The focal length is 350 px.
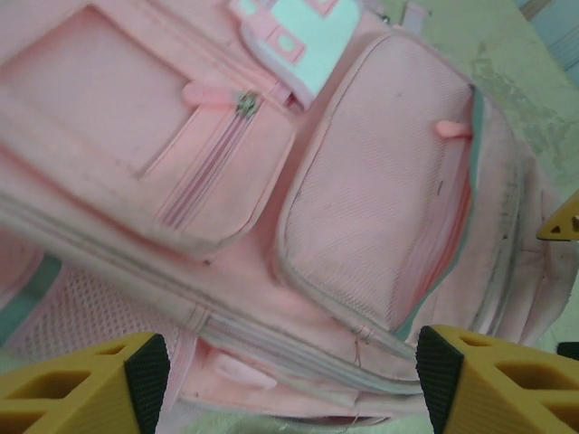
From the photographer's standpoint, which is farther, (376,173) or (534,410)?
(376,173)

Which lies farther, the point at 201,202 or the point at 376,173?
the point at 376,173

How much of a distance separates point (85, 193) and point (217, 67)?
104 millimetres

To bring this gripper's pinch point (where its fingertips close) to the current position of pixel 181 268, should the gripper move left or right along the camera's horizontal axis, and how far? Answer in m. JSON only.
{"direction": "left", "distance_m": 0.050}

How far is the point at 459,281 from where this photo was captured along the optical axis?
8.90 inches

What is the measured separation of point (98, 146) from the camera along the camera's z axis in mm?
167

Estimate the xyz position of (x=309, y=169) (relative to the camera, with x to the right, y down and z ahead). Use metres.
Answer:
(0.014, -0.026, 0.205)

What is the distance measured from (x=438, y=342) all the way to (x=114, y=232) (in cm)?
13.7

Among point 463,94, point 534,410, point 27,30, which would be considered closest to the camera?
point 534,410

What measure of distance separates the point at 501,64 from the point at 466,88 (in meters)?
0.24

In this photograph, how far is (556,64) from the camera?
0.53m

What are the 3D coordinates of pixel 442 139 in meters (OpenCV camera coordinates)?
(0.118, -0.057, 0.264)

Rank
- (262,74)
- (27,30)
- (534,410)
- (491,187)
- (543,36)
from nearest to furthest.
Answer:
(534,410) < (27,30) < (262,74) < (491,187) < (543,36)

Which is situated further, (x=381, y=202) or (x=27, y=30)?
(x=381, y=202)

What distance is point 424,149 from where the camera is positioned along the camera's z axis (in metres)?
0.25

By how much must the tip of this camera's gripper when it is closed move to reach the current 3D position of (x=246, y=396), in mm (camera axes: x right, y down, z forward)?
(-23, 70, 108)

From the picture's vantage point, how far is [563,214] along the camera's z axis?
209 mm

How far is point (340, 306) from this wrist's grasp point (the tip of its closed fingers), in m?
0.10

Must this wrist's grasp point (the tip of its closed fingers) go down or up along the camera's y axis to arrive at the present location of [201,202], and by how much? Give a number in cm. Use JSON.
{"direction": "up", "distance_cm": 4.0}

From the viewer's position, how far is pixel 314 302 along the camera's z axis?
0.615ft

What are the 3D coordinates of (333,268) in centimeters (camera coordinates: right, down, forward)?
(2.6, 3.0, 19.7)

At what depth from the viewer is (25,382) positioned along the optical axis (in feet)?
0.22

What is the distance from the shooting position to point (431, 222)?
23.5 cm

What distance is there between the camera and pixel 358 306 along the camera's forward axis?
7.68 inches

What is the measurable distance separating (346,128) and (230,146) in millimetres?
80

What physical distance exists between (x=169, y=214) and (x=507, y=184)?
240 millimetres

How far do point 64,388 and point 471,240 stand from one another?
0.777ft
